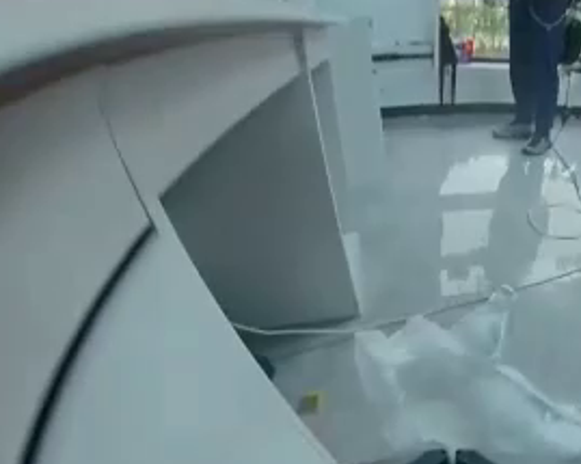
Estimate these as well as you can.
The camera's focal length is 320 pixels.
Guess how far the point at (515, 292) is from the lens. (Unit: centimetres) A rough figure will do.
The camera is 78 cm from the point at (515, 292).

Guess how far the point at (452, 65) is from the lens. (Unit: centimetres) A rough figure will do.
The camera is 219 cm from the point at (452, 65).

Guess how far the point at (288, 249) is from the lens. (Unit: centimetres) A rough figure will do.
The camera is 82 cm from the point at (288, 249).

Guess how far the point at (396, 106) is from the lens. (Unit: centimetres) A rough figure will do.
The camera is 247 cm from the point at (396, 106).

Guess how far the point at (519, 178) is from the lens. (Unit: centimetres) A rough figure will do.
The camera is 131 cm from the point at (519, 178).

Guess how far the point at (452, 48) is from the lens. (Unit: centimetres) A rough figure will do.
The camera is 218 cm from the point at (452, 48).

